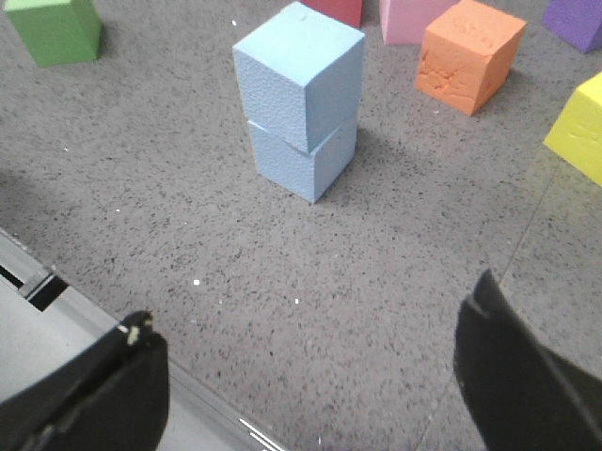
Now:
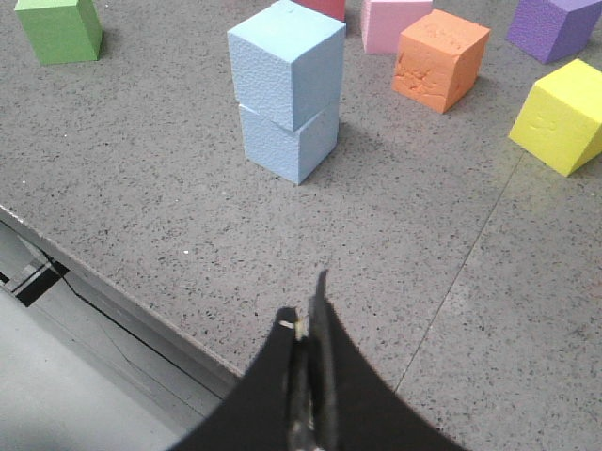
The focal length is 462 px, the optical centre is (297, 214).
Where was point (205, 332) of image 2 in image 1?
[218, 373]
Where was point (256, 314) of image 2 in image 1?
[271, 353]
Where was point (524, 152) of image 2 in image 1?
[560, 161]
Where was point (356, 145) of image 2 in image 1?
[375, 155]
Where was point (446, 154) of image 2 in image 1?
[474, 164]
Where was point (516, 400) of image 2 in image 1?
out of view
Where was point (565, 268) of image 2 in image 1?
out of view
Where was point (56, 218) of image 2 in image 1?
[61, 245]
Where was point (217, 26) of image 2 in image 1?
[224, 16]
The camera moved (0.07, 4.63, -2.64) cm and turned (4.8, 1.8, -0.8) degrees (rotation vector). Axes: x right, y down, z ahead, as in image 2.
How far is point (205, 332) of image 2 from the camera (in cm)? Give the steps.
In image 1: (218, 373)
Lens distortion: small
Without the rotation = (218, 373) rotated by (-4.8, -1.8, 0.8) degrees = (197, 418)
Disparity in y = 418 - 332 = 86 px
Pixels from centre = 418 - 214 = 204 px
Depth = (focal length * move down - pixels from centre * move ahead) / disparity = (462 * 4.63 - 204 * (-2.64)) / 86 = (2139.06 - (-538.56)) / 86 = 2677.62 / 86 = 31.1 cm
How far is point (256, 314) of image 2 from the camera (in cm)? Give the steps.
In image 1: (271, 353)
Lens distortion: small
Without the rotation = (271, 353) rotated by (-4.8, -1.8, 0.8) degrees = (253, 396)
Disparity in y = 396 - 314 = 82 px
Pixels from centre = 396 - 214 = 182 px
Depth = (focal length * move down - pixels from centre * move ahead) / disparity = (462 * 4.63 - 182 * (-2.64)) / 82 = (2139.06 - (-480.48)) / 82 = 2619.54 / 82 = 31.9 cm
